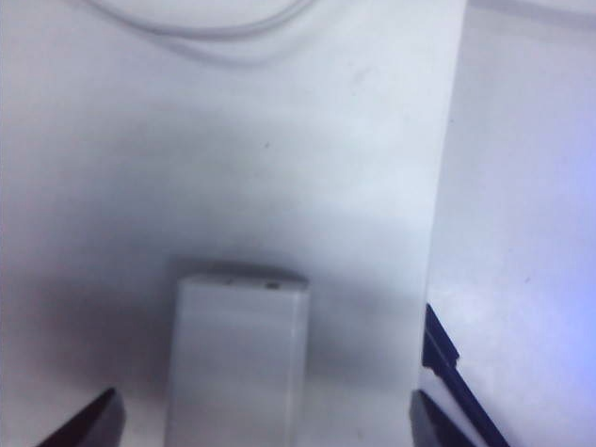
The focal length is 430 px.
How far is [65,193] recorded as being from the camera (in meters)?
0.170

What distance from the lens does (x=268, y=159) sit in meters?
0.164

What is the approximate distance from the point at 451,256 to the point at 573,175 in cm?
7.2

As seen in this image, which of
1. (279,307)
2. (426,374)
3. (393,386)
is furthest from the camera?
(426,374)

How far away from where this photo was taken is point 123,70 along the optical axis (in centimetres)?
16.9

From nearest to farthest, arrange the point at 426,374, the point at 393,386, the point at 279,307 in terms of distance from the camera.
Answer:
the point at 279,307
the point at 393,386
the point at 426,374

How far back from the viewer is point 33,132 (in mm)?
171

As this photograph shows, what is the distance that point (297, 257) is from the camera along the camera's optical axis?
0.536ft

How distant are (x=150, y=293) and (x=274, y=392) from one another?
0.217 ft

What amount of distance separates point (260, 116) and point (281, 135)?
1.1 centimetres

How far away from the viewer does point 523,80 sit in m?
0.212

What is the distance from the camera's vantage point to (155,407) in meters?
0.167

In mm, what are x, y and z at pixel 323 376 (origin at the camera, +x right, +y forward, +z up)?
(10, 163, -58)

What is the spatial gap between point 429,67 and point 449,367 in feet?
0.446

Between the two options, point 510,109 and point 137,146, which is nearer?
point 137,146

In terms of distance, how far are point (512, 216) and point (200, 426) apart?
171 mm

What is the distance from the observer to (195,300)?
135 millimetres

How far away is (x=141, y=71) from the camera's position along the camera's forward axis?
0.168 meters

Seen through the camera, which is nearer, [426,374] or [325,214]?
[325,214]

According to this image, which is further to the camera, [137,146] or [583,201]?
[583,201]

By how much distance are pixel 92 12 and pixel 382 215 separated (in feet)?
0.453

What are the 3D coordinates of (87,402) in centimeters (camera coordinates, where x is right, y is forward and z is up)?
(-8.3, 17.0, -7.0)

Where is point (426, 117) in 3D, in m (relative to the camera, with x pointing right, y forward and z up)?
(0.049, 0.162, 0.040)
